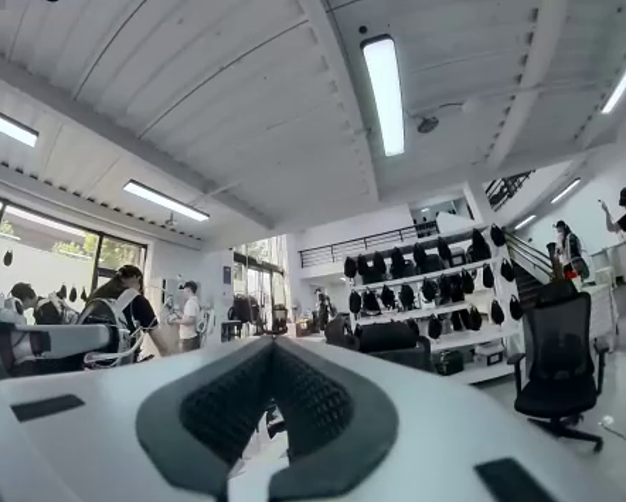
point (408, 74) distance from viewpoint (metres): 1.47
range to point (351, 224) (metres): 8.07
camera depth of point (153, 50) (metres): 0.86
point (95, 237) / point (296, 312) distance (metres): 5.29
